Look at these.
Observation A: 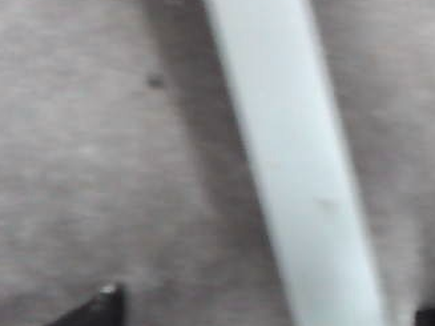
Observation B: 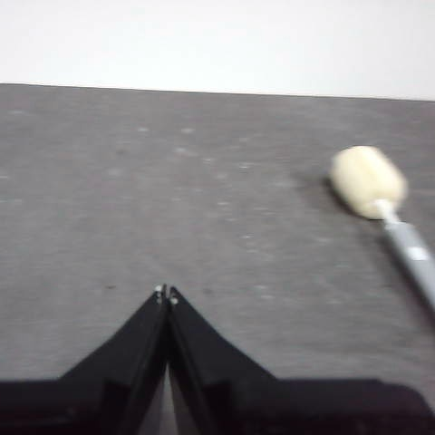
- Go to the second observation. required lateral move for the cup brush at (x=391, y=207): right
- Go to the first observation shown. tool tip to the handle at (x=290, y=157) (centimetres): 3.3
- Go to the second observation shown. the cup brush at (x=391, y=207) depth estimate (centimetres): 39.0
